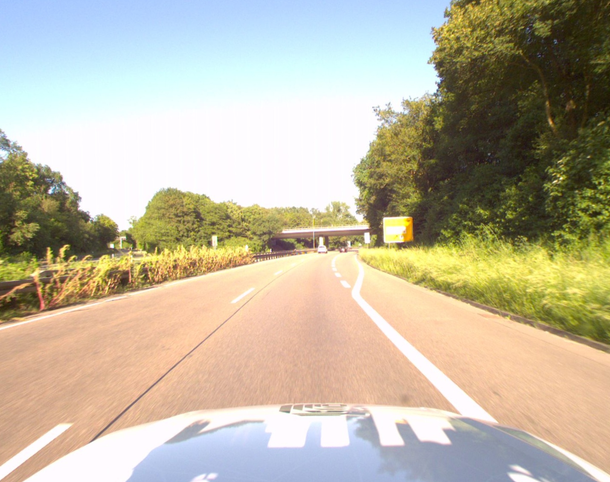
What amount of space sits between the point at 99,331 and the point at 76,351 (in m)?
1.30

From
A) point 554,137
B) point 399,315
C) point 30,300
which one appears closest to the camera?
point 399,315

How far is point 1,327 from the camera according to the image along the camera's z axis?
7140 millimetres

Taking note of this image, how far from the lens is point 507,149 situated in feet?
72.6

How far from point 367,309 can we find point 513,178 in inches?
570

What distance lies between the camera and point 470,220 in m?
22.4

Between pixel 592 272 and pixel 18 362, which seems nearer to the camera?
pixel 18 362

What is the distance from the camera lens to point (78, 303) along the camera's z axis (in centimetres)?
1029

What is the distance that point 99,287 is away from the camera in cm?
1288

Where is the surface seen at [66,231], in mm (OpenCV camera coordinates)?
(-43779, -1596, 76280)

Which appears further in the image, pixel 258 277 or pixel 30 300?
pixel 258 277

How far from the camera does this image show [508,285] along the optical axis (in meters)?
9.61

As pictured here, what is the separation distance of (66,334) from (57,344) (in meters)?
0.80

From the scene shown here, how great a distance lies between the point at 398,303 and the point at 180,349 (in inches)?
247

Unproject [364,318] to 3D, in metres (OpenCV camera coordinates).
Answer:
(1.22, 1.55, 8.36)

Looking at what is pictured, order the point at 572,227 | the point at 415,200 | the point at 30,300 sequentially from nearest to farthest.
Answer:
the point at 30,300, the point at 572,227, the point at 415,200

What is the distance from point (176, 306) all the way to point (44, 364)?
16.0 ft

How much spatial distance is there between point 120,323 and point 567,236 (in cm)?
1311

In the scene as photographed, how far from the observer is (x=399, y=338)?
21.5 feet

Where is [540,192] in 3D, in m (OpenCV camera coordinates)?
(9.24, -1.88, 16.17)

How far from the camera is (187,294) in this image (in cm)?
1243

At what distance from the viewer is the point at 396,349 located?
584cm

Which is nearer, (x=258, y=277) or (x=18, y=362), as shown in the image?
(x=18, y=362)
